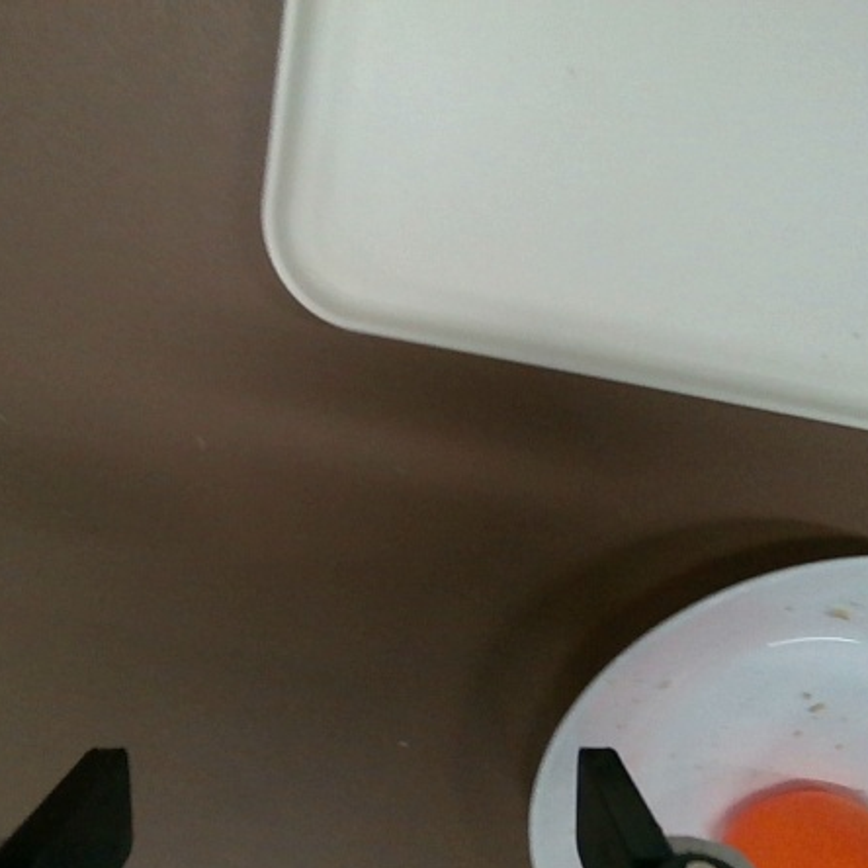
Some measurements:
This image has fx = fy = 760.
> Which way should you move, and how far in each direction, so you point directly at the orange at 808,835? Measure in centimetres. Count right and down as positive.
17.0, 9.0
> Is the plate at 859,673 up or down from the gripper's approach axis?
down
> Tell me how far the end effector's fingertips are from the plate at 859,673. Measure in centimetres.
22.6
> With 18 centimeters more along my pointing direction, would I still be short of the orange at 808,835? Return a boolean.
False
